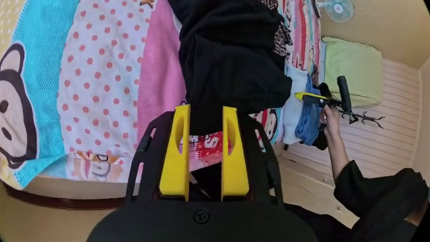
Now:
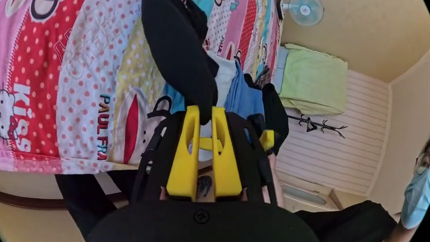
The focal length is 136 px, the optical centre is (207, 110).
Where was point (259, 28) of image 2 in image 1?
[308, 34]
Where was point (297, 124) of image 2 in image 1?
[340, 116]
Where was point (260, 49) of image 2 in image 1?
[310, 51]
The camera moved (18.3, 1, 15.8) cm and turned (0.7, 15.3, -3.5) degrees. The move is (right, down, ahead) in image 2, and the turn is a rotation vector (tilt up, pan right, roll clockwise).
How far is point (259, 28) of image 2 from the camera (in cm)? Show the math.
Match in image 1: (308, 34)
Lens distortion: too large to triangulate
Depth by eye ≈ 61.3 cm
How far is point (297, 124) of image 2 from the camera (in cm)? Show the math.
Match in image 1: (340, 116)
Lens distortion: too large to triangulate
Depth by eye ≈ 182.8 cm
